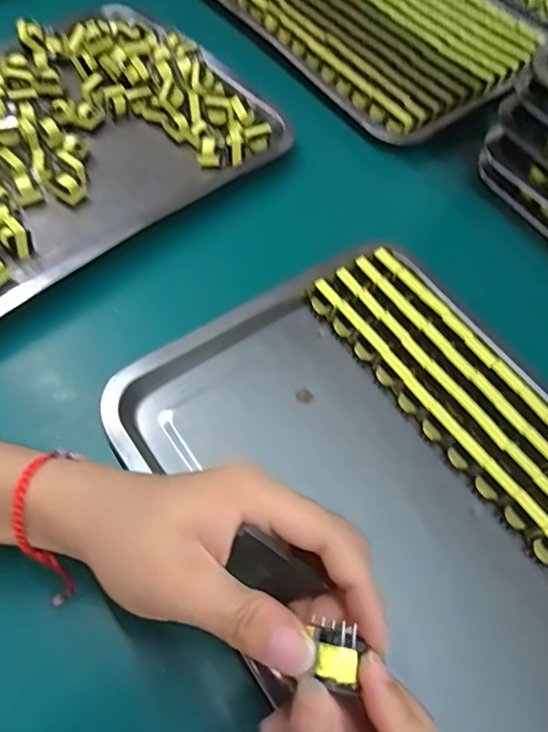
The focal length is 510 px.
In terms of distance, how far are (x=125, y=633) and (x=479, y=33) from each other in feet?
2.237

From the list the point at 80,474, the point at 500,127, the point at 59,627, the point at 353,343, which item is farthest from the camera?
the point at 500,127

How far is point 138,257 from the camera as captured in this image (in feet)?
1.305

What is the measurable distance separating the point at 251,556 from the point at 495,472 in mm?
195

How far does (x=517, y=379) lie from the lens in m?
0.373

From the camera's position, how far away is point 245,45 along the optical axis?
1.969 ft

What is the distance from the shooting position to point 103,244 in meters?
0.385

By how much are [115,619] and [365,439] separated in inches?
7.90

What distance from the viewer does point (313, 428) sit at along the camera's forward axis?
0.367 metres

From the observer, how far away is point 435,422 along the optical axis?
0.357 m

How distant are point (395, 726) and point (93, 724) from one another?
191 millimetres

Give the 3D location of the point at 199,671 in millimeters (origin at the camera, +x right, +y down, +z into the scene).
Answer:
(-44, 179, 299)

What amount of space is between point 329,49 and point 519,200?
24.9 cm

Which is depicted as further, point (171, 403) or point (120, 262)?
point (120, 262)

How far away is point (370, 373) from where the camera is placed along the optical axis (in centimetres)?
38.5

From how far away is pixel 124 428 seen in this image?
323 millimetres

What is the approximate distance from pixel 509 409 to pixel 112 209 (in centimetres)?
34.4

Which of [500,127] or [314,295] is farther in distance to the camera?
[500,127]

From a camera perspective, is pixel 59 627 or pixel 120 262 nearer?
pixel 59 627

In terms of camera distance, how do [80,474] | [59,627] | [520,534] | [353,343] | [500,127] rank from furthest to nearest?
[500,127] → [353,343] → [520,534] → [59,627] → [80,474]

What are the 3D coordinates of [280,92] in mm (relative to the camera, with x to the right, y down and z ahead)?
(7, -313, 589)

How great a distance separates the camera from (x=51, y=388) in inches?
13.50

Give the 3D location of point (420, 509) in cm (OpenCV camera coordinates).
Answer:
(9.8, 9.7, 35.5)
